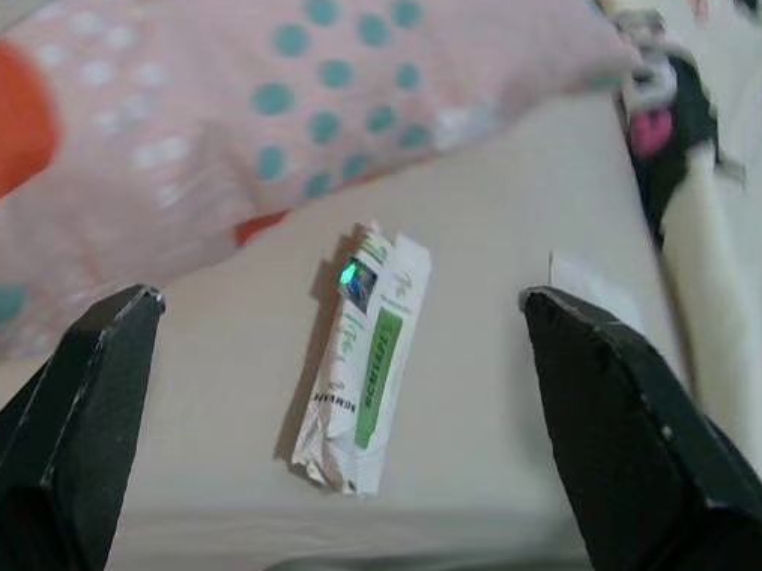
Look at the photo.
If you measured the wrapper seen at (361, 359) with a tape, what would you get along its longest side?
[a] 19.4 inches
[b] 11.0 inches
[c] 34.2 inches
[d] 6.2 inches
[d]
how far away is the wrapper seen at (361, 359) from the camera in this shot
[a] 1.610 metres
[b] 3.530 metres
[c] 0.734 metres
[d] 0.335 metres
[d]
